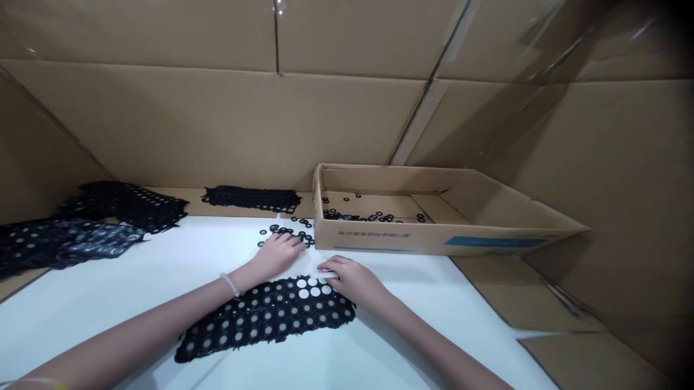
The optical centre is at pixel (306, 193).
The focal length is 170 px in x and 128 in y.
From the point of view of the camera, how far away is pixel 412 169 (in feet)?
1.810

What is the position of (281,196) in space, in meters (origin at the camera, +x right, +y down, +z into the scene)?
(-0.088, 0.013, 0.607)

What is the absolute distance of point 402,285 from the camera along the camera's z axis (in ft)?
1.080

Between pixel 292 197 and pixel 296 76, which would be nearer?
pixel 296 76

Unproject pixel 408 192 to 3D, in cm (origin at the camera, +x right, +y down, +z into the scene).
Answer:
(36.8, -0.4, 61.0)

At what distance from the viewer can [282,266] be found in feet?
1.074

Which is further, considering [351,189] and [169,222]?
[351,189]

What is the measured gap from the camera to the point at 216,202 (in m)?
0.567

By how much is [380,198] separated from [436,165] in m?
0.242

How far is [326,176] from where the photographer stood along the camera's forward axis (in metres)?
0.567

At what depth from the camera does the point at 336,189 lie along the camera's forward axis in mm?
604

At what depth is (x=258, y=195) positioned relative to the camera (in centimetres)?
59.9

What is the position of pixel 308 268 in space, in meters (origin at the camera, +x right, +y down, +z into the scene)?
(0.007, 0.215, 0.367)

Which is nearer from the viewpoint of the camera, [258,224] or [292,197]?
[258,224]

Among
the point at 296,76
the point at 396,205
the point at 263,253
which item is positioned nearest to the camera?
the point at 263,253

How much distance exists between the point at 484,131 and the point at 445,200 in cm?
28.8

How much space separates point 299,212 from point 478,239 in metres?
0.414

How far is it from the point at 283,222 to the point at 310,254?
145 mm

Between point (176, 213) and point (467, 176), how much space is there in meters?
0.911

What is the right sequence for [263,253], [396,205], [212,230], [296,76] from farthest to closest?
[396,205] → [212,230] → [296,76] → [263,253]

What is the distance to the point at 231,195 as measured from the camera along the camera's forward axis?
59.2cm

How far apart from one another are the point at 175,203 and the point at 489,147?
0.964 meters

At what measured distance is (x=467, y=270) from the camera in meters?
0.371
